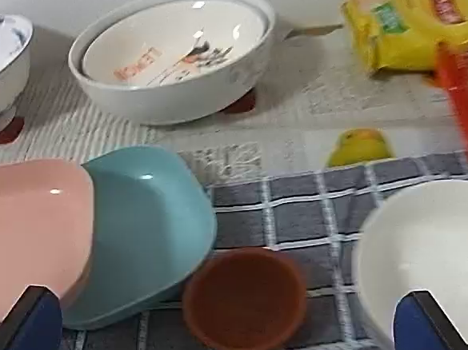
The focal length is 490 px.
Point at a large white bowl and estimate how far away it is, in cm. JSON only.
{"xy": [210, 39], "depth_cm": 52.3}
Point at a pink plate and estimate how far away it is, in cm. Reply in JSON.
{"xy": [1, 231], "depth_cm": 33.4}
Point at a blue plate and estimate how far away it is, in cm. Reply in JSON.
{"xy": [152, 216], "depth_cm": 36.6}
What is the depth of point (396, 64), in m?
0.445
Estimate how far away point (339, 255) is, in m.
0.321
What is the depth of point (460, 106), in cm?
36.4
